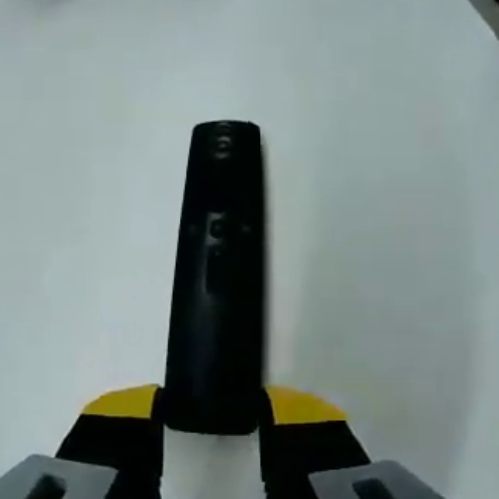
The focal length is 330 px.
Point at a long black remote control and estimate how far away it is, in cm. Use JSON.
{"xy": [214, 368], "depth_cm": 11.0}
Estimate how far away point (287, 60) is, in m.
0.226
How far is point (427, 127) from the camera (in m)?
0.198
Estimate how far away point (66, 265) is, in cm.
16.1
